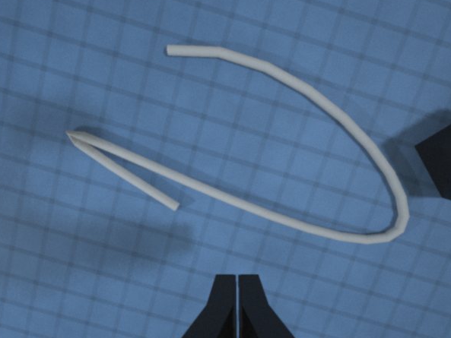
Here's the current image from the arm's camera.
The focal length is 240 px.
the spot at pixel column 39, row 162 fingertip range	155 millimeters.
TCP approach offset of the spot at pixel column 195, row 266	62 millimeters.
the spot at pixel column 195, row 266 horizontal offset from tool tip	Left 29 millimeters.
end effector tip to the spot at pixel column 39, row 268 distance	157 millimeters.
